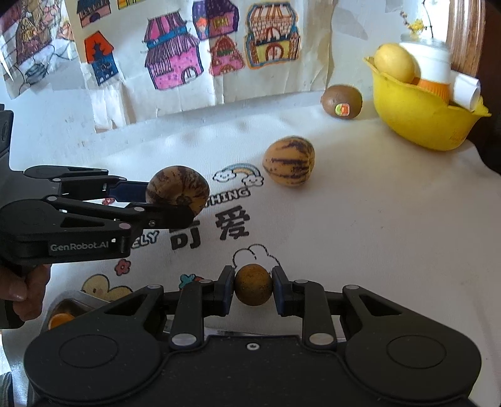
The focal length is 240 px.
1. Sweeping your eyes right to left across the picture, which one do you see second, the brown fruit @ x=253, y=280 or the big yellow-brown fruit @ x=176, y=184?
The big yellow-brown fruit.
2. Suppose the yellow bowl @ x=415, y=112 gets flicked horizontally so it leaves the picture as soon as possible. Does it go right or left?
Right.
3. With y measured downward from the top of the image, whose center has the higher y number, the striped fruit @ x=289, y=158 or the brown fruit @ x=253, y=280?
The brown fruit.
